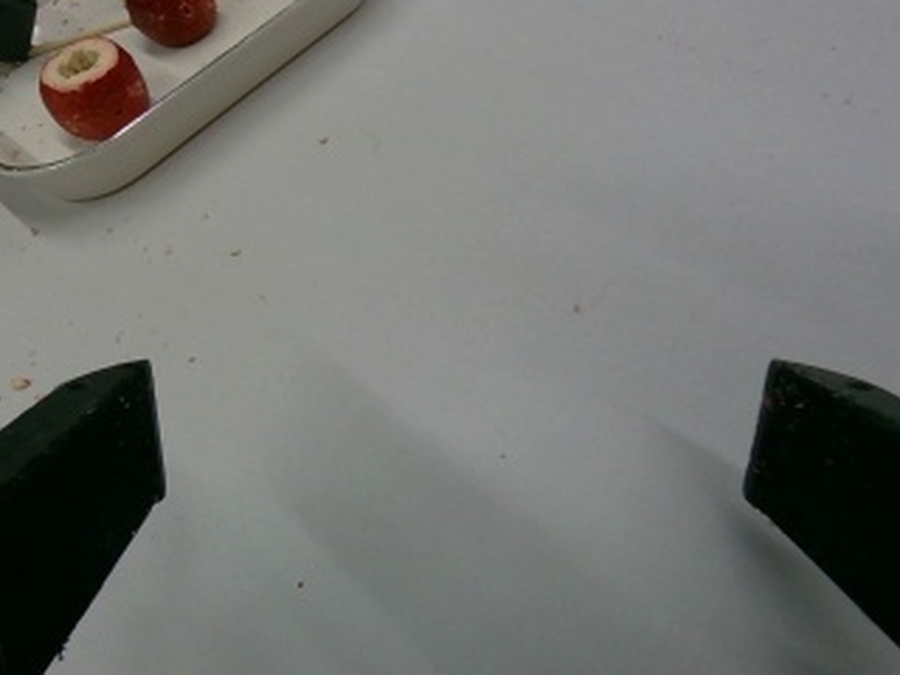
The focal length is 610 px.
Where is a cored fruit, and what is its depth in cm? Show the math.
Location: (91, 80)
Edge pixels: (55, 115), (132, 59)
Apparent size = √((132 − 55)² + (115 − 59)²) = 95 px
Real size ≈ 2.9 cm
Depth = focal length × real size ÷ apparent size = 610 × 2.9 ÷ 95 = 18.6 cm
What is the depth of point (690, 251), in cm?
13.2
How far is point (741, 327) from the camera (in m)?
0.12
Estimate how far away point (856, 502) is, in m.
0.07
